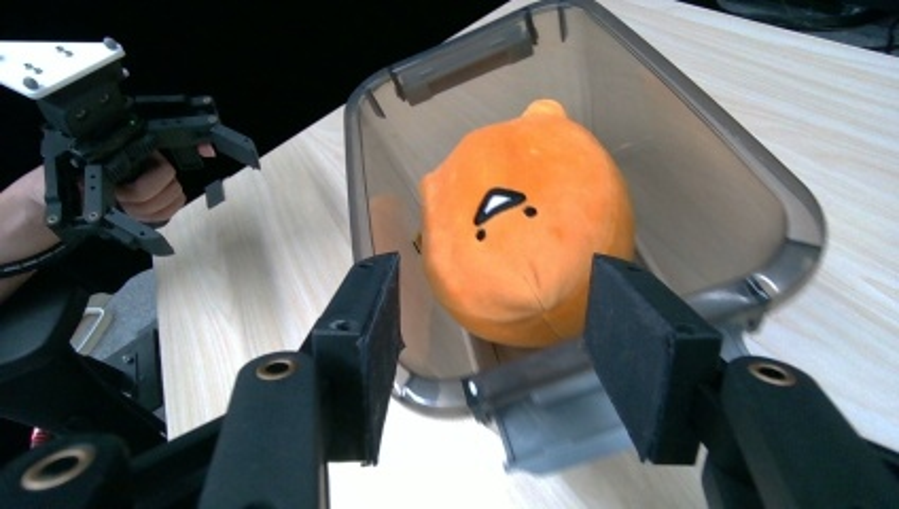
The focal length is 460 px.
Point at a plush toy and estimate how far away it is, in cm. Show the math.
Location: (526, 200)
Opposite edges: (447, 310), (605, 152)
Span in the image = sqrt((605 - 447)^2 + (310 - 152)^2) = 223 px
Real span ≈ 11.8 cm
Depth = focal length * real span / span in the image = 460 * 11.8 / 223 = 24.3 cm
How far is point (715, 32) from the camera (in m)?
0.422
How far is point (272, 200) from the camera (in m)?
0.489
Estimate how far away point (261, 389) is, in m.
0.063
